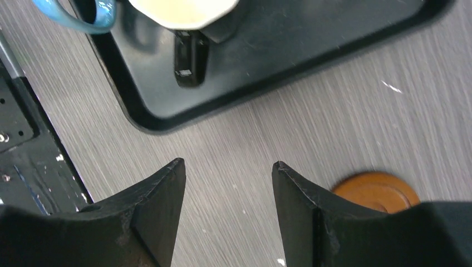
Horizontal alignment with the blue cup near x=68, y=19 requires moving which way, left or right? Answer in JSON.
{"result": "left"}

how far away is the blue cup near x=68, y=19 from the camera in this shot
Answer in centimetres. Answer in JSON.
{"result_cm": 18.0}

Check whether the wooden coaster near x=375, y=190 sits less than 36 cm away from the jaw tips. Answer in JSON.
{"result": true}

